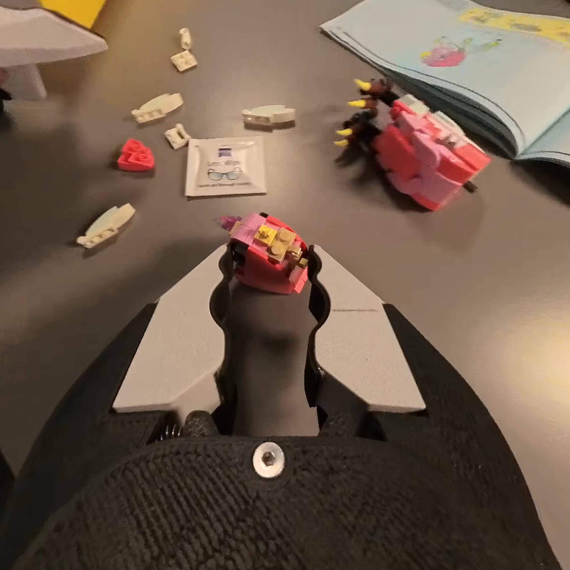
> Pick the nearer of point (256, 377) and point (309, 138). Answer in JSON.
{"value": "point (256, 377)"}
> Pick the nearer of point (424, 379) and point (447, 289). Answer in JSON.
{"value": "point (424, 379)"}
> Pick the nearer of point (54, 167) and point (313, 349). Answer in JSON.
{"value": "point (313, 349)"}
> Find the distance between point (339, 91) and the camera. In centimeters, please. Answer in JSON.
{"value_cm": 21.3}
